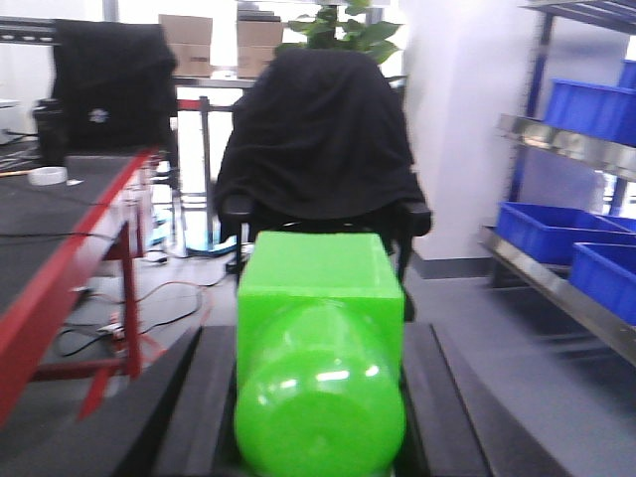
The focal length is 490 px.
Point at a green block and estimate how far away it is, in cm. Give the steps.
Position in the image: (320, 288)
Edge pixels: (236, 354), (401, 354)
Size in the image = 401 − 236 = 165 px
Actual size ≈ 3.1 cm
Distance = focal length × actual size ÷ size in the image = 490 × 3.1 ÷ 165 = 9.2 cm
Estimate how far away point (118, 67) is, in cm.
163.0
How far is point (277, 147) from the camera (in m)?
1.611
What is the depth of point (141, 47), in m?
1.616
